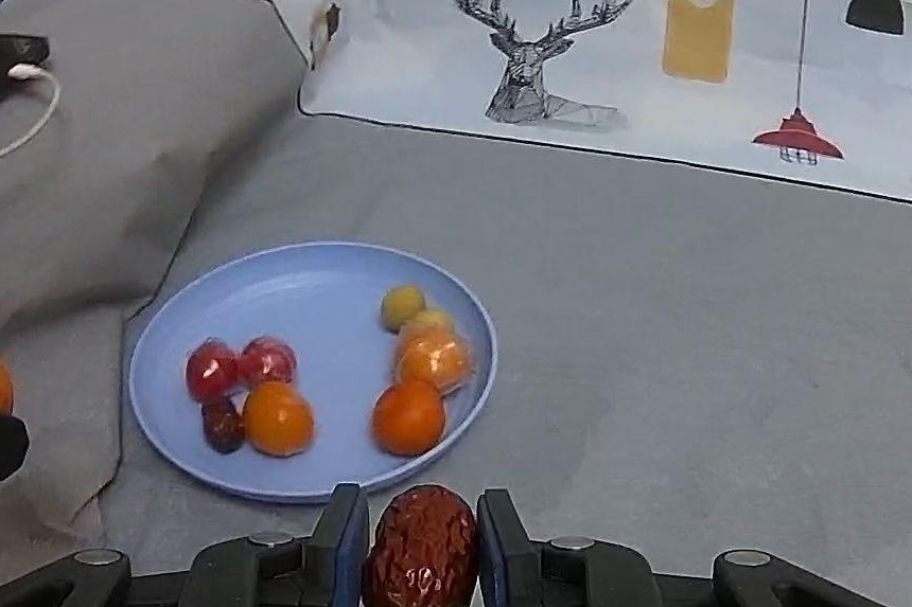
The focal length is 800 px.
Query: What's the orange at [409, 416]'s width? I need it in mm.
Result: 36 millimeters
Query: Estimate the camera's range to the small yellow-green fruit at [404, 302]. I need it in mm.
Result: 461 millimeters
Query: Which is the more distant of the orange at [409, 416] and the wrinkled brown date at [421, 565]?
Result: the orange
